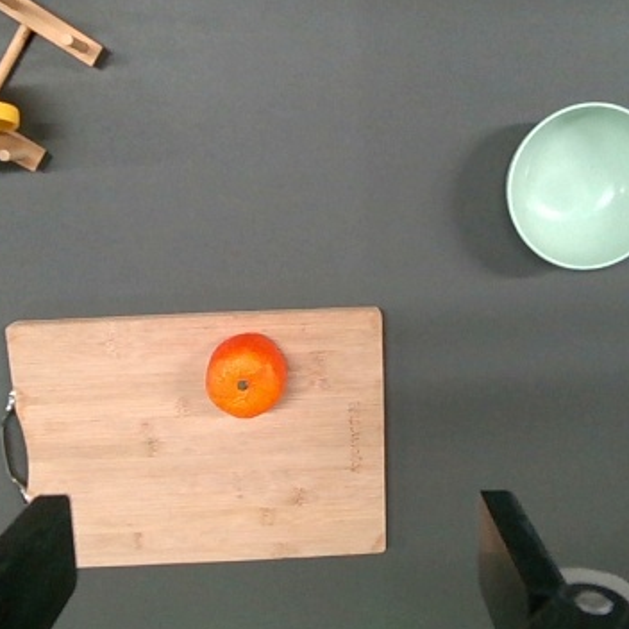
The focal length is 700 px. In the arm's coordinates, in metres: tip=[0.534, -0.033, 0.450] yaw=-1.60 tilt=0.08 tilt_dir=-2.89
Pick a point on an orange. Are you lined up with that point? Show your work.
Orange: pixel (247, 374)
Where the gripper would land: (298, 261)
Gap right in the picture ≈ -0.044 m
Gap up in the picture ≈ -0.083 m
Picture right, in the arm's axes = (cos(yaw), sin(yaw)) = (cos(-1.60), sin(-1.60)) = (-0.029, -1.000)
Picture up, in the arm's axes = (-sin(yaw), cos(yaw)) = (1.000, -0.029)
Move = gap right × picture right + gap up × picture up = -0.044 × (-0.029, -1.000) + (-0.083) × (1.000, -0.029) = (-0.082, 0.046) m
Target = tip + move = (0.534, -0.033) + (-0.082, 0.046) = (0.452, 0.013) m
Distance to move = √((-0.082)² + 0.046²) = 0.094 m
Lined up (within 0.02 m)? 0.094 ≥ 0.02, so no
